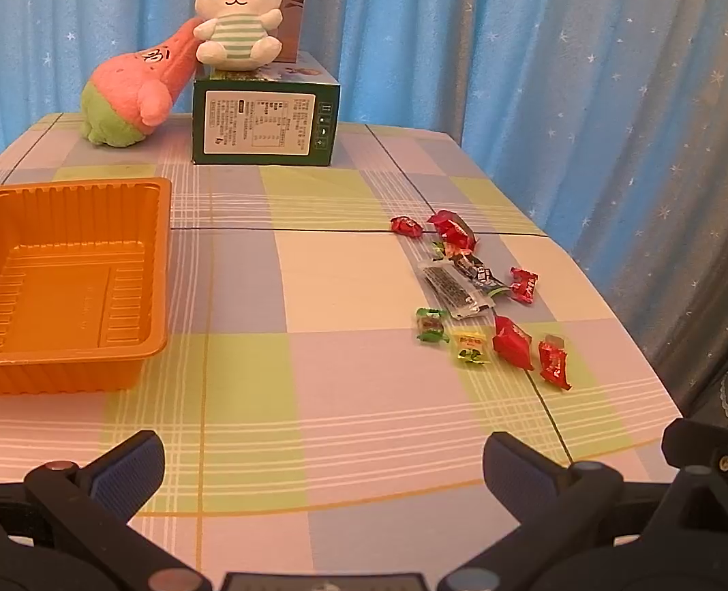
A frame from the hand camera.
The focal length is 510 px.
If I'm looking through this camera, how far away is point (5, 228)? -> That's 17.7 inches.
From the camera, how far is point (497, 27)? -> About 35.4 inches.
Is point (692, 90) nearer than 60 inches to the camera or not? (yes/no) -> yes
Check whether the distance from the camera to point (366, 251) is below 10 inches. (yes/no) -> no
Say whether point (45, 435) sits closer to the lens than point (665, 353) does. (yes/no) -> yes
